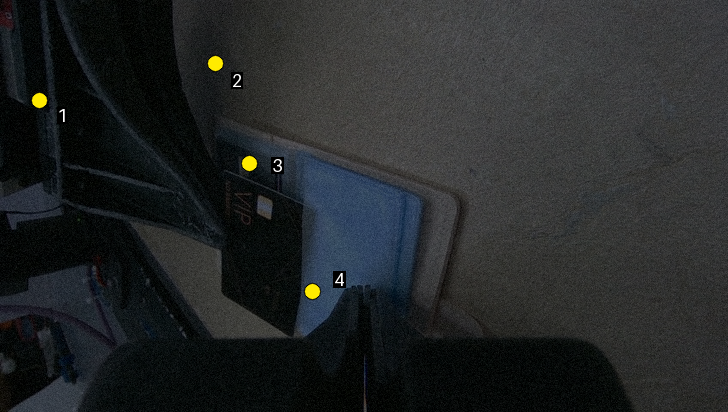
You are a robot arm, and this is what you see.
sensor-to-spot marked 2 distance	21.1 cm
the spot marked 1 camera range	14.9 cm
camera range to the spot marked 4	18.2 cm
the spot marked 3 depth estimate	19.2 cm
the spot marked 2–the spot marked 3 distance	6.8 cm
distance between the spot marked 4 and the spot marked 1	13.9 cm
